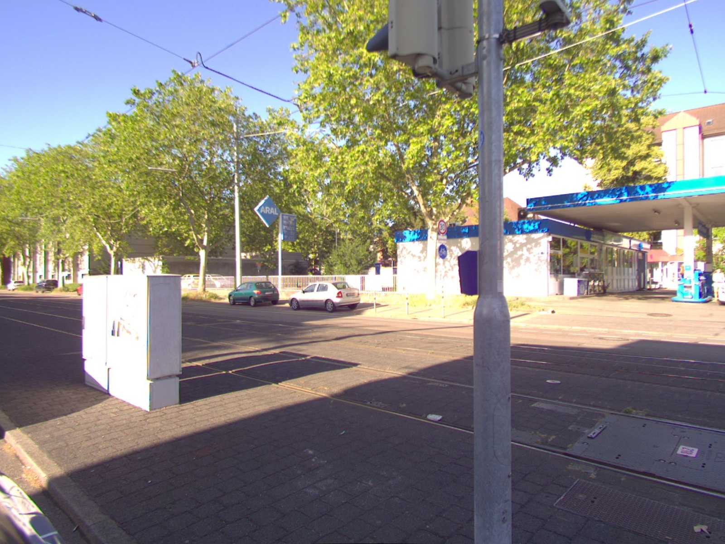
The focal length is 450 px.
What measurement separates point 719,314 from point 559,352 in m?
11.5

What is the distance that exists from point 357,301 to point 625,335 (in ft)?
39.9

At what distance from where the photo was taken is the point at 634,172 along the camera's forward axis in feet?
166

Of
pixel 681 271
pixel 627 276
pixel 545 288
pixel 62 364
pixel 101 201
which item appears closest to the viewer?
pixel 62 364

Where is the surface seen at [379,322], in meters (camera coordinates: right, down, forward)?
(0.57, 1.69, 15.47)

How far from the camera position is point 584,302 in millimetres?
20576

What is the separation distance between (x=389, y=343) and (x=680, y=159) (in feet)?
177

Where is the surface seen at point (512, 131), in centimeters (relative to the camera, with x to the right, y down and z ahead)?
(62, -56, 186)

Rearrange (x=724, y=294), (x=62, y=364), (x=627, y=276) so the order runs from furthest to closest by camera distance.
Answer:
(x=627, y=276) → (x=724, y=294) → (x=62, y=364)

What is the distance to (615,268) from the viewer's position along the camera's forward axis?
32.4m

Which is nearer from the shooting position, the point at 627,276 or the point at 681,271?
the point at 627,276

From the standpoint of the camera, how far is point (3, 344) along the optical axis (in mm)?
10141

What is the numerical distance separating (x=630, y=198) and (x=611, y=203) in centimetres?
76

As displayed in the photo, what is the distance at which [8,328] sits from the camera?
13501mm

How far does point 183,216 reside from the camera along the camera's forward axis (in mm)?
37033

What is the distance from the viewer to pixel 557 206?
2201cm

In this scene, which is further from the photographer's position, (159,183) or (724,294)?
(159,183)

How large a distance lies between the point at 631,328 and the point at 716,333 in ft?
6.51

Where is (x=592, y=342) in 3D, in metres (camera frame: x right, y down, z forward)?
(4.99, 1.50, 9.73)

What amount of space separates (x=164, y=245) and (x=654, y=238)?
69.6m

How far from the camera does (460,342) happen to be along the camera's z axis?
9.43m

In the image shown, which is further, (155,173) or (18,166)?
(18,166)

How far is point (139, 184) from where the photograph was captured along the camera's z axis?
31376 mm
